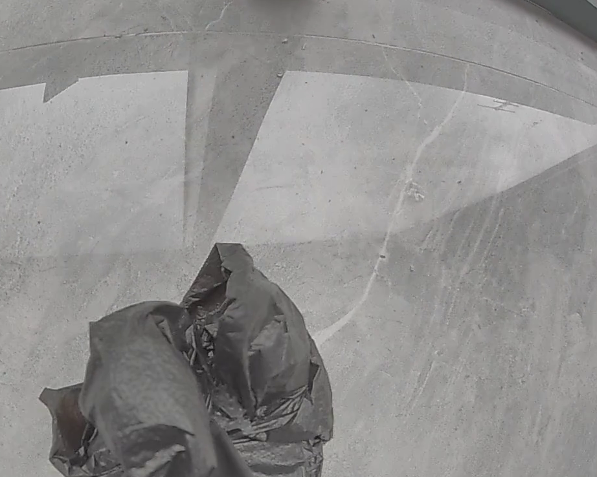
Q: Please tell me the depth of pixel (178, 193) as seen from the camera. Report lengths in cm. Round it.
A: It's 18 cm away.
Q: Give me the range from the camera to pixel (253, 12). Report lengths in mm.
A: The depth is 225 mm.
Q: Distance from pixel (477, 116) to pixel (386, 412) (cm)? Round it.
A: Close to 23 cm.
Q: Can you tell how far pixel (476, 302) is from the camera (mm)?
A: Close to 233 mm.
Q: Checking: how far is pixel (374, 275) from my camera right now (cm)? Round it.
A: Roughly 21 cm from the viewpoint.
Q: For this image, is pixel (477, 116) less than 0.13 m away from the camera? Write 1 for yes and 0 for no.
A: 0
